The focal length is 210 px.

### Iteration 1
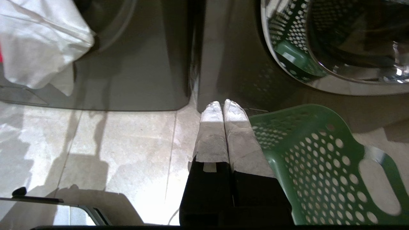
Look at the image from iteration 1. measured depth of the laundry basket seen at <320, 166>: 0.54 m
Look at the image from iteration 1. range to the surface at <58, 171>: 0.63 m

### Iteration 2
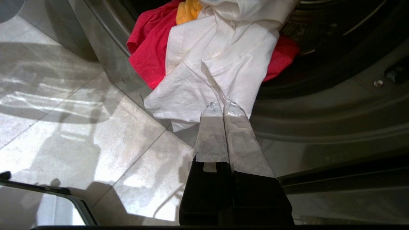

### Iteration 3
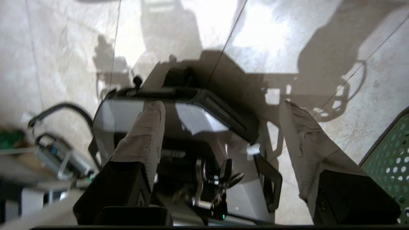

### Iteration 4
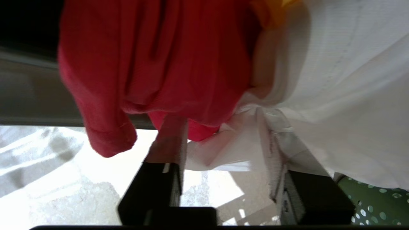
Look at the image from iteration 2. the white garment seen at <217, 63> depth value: 0.32 m
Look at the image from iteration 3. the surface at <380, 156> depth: 0.59 m
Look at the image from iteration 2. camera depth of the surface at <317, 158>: 0.34 m
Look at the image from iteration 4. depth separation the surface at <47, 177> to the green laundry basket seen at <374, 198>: 0.08 m
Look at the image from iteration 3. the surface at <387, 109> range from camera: 0.56 m
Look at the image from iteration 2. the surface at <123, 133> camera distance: 0.71 m
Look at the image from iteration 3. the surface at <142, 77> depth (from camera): 0.71 m
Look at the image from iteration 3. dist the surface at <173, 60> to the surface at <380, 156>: 0.67 m
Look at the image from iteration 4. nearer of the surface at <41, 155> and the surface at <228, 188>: the surface at <41, 155>
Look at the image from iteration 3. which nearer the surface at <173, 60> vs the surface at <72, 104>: the surface at <173, 60>
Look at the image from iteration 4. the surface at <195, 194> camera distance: 0.52 m
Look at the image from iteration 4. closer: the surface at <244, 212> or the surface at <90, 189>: the surface at <90, 189>
